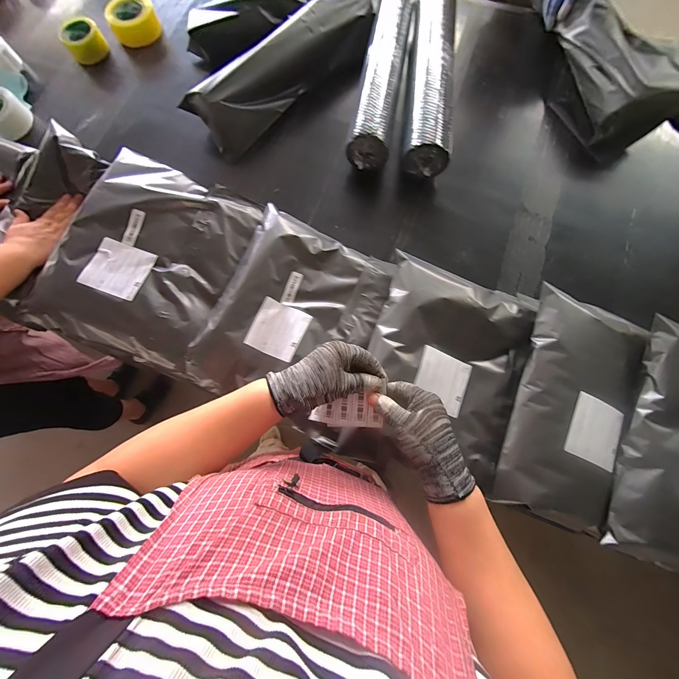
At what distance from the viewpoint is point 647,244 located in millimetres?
666

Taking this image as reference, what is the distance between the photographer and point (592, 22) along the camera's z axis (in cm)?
70.2

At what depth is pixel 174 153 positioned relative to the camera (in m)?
0.692

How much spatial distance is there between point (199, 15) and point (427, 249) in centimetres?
76.9

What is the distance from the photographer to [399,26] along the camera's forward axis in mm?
722

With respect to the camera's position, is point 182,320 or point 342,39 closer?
point 182,320

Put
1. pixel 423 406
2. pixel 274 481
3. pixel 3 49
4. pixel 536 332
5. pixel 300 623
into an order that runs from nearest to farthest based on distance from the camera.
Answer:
pixel 300 623 → pixel 274 481 → pixel 423 406 → pixel 536 332 → pixel 3 49

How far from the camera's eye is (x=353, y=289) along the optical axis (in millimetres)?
580

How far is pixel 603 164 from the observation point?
0.765 metres

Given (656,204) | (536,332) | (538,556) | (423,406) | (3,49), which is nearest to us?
(423,406)

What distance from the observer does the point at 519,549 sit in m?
1.583

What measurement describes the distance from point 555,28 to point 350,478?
1.214 meters

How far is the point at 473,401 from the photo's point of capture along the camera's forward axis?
52.7cm

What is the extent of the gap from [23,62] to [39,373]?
0.877 meters

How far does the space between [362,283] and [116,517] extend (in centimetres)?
48.6

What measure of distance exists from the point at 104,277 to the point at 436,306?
2.030 feet

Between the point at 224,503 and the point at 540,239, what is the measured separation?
0.779m

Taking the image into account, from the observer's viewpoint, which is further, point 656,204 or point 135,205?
point 656,204

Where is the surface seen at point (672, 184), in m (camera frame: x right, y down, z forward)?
(0.798, -0.372, 0.705)

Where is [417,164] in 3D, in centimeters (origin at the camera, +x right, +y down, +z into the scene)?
(17.3, -38.7, 64.8)

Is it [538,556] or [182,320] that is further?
[538,556]

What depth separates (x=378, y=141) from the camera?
0.648m

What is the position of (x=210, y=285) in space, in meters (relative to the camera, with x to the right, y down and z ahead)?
(-0.255, -0.106, 0.580)
